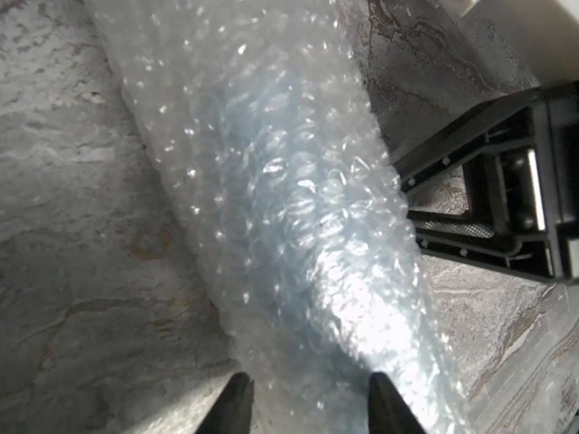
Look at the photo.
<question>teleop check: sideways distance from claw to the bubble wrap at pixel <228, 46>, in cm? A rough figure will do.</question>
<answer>2 centimetres left to line up with the bubble wrap at pixel <228, 46>.</answer>
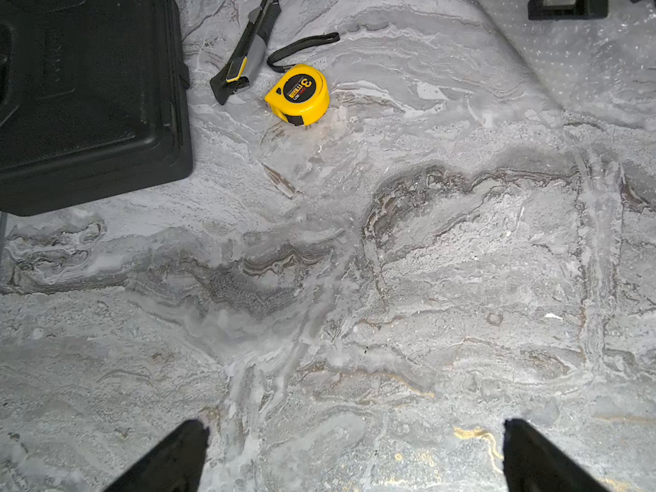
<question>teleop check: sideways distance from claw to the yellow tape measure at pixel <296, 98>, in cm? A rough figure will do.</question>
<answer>6 centimetres left to line up with the yellow tape measure at pixel <296, 98>.</answer>
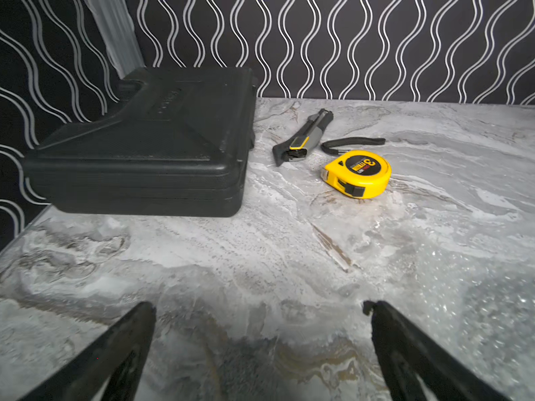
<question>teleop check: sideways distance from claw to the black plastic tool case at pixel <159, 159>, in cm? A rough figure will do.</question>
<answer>9 centimetres left to line up with the black plastic tool case at pixel <159, 159>.</answer>
